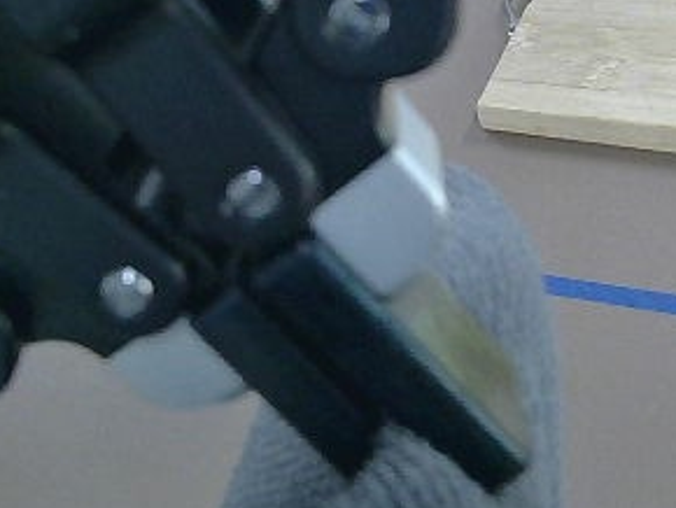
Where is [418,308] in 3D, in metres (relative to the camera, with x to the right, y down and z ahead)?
(0.009, 0.006, 0.125)

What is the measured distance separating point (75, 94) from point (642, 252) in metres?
0.396

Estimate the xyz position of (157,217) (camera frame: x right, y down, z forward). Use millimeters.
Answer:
(-19, -4, 112)

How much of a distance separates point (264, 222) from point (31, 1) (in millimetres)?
32

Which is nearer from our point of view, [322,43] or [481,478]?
[322,43]

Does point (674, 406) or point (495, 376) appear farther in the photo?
point (674, 406)

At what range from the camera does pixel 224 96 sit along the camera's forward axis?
0.336 feet

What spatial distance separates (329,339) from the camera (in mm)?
119

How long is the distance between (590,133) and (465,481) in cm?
40.9

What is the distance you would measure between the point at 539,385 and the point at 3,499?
37.6 centimetres

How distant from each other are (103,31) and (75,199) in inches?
0.72

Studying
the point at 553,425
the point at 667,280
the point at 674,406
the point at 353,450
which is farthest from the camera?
the point at 667,280

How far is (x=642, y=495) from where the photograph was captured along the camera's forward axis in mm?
400

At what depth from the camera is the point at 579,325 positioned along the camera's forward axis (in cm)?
45.5

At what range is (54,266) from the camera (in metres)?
0.112

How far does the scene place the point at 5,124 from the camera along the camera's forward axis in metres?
0.103

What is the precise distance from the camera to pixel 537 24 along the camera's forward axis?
564 mm

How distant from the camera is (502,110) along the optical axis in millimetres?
531

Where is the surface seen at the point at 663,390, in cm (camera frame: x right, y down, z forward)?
(12.6, 5.3, 42.6)

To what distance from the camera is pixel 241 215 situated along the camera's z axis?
4.32 inches

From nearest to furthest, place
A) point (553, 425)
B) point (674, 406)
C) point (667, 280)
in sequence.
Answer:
point (553, 425) → point (674, 406) → point (667, 280)

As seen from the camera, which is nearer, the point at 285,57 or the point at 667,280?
the point at 285,57

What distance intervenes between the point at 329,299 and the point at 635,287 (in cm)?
36.7
